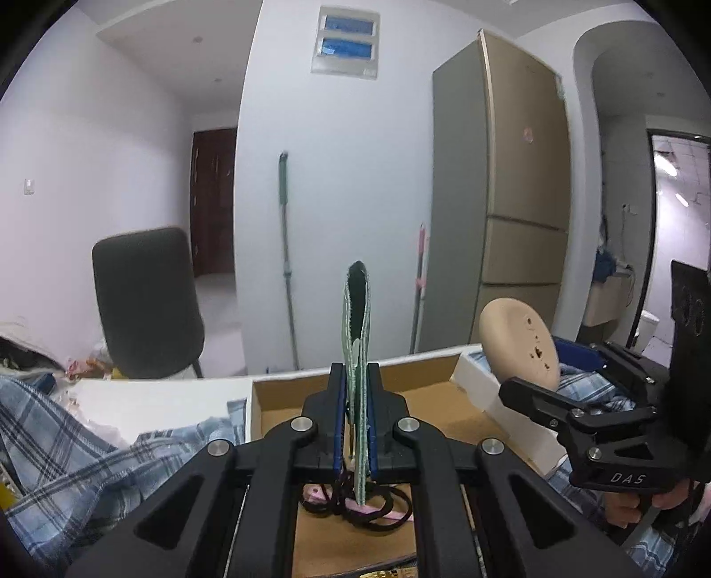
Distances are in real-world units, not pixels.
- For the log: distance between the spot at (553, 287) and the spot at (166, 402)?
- Somewhere around 139.6 cm.
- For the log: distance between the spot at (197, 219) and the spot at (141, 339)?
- Somewhere around 329.2 cm.
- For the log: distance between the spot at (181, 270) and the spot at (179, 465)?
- Somewhere around 78.8 cm.
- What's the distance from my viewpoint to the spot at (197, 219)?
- Looks like 331.1 cm.
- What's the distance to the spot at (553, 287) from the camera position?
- Estimated at 103.1 cm.
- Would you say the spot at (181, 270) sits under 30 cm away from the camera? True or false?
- false
